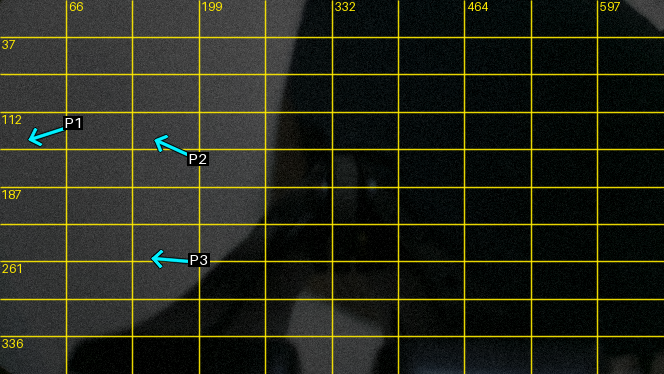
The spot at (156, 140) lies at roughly 8 inches from the camera.
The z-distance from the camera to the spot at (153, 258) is 8 inches.
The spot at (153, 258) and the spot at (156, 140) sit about 3 inches from each other.
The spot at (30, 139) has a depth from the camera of 8 inches.
